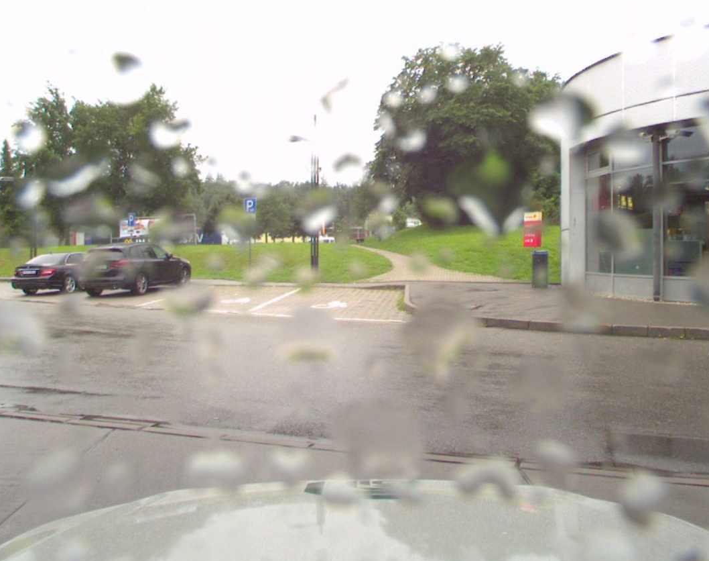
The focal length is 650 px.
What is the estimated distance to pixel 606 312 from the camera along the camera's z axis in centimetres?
1143

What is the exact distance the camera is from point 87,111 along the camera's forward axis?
48952 mm

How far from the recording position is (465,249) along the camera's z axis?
29.7 m

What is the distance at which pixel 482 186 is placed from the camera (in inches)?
1669

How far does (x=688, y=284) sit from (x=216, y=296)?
39.8ft

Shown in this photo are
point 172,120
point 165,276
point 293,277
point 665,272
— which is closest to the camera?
point 665,272

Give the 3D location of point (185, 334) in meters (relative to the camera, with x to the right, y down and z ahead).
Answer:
(-2.83, 0.88, 10.96)

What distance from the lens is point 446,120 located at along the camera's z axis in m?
43.3

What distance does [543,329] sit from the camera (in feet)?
34.8

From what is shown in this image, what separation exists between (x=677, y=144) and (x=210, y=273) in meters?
19.6

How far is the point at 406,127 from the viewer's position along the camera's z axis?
41.6 metres

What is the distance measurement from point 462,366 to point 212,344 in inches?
156

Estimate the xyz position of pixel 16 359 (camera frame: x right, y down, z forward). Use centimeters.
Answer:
(-455, 103, 882)

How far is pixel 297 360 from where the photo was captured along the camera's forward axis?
8.29 metres

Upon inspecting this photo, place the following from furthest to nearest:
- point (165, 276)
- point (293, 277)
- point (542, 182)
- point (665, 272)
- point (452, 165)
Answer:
point (452, 165) → point (542, 182) → point (293, 277) → point (165, 276) → point (665, 272)

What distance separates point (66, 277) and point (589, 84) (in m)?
17.4

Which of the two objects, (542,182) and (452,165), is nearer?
(542,182)

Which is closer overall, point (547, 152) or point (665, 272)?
point (665, 272)

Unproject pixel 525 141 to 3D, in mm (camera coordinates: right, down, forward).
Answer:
(11379, -9155, 42777)

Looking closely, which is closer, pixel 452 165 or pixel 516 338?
pixel 516 338

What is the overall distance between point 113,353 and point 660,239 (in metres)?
11.0

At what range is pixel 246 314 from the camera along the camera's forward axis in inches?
562

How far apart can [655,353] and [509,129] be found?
1693 inches
